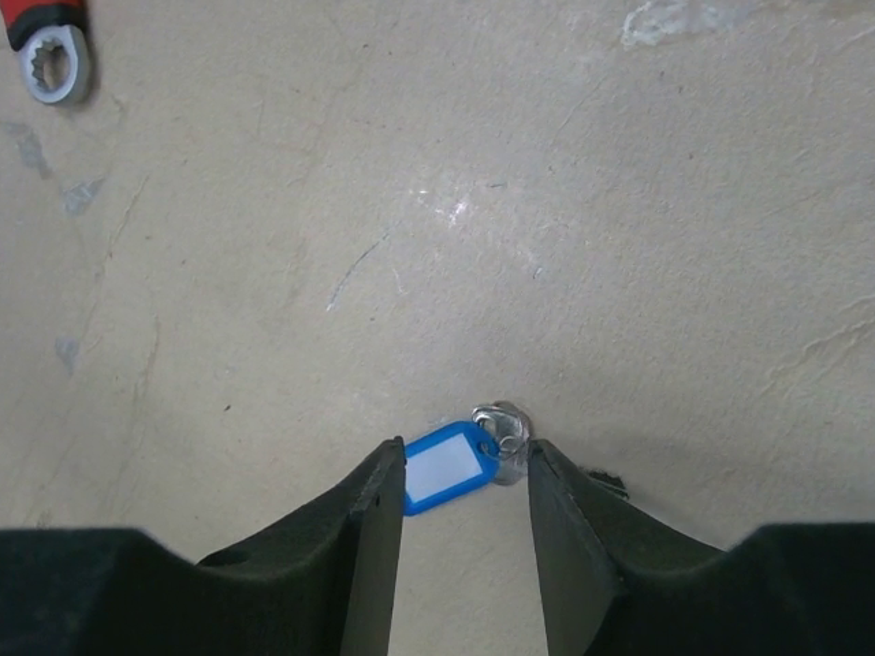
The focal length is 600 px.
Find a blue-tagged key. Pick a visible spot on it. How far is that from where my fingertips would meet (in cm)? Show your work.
Where the fingertips would meet: pixel (466, 441), depth ~ 14.8 cm
Blue-tagged key: pixel (469, 454), depth ~ 18.8 cm
Ahead = object depth - fingertip depth = 18.8 - 14.8 = 4.0 cm
Right of the fingertips ~ 0.0 cm
Down from the fingertips ~ 1.1 cm
Total distance = sqrt(ahead**2 + right**2 + down**2) = sqrt(4.0**2 + 0.0**2 + 1.1**2) = 4.1 cm
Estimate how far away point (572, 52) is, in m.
0.17
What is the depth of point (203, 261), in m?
0.23
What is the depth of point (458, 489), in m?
0.19
